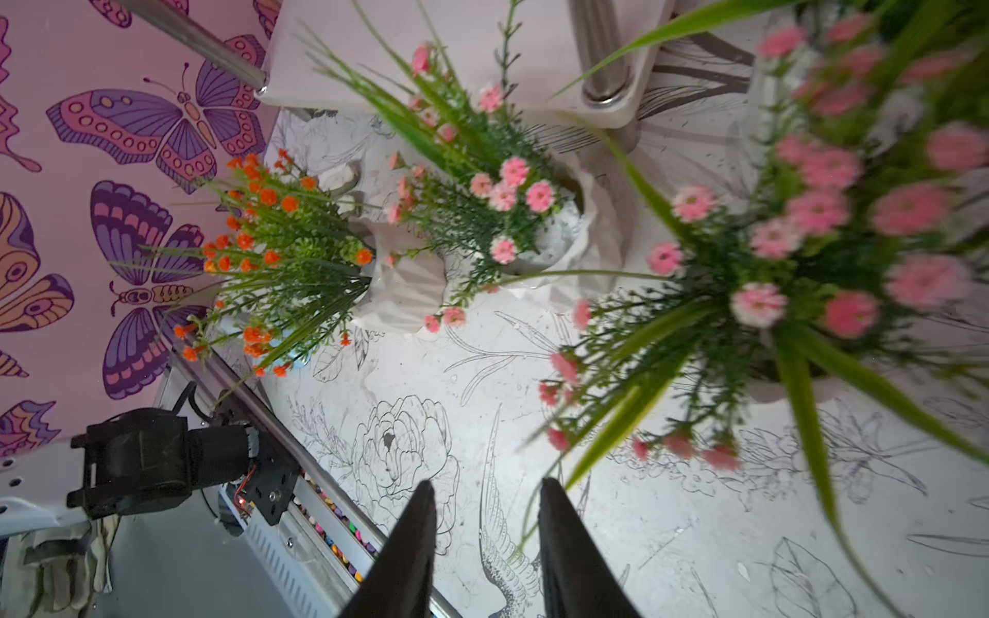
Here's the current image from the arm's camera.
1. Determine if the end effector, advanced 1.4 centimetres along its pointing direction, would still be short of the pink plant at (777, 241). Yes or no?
yes
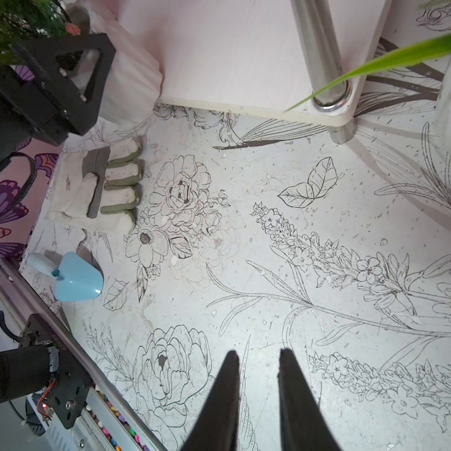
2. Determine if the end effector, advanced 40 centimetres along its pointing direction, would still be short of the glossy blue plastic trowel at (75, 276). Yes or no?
no
